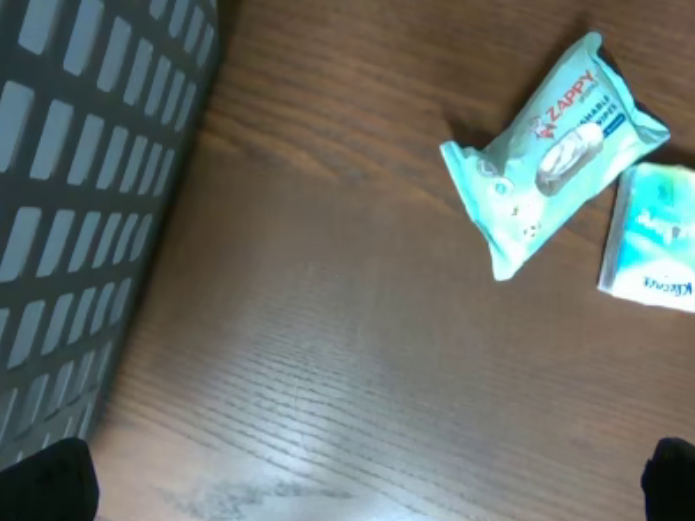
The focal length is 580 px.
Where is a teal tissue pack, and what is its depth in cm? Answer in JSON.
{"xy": [671, 205], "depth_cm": 30.4}
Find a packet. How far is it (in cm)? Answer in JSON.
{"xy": [581, 133], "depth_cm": 29.7}
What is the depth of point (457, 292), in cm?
34.3
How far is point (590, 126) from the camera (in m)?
0.296
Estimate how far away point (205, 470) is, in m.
0.359
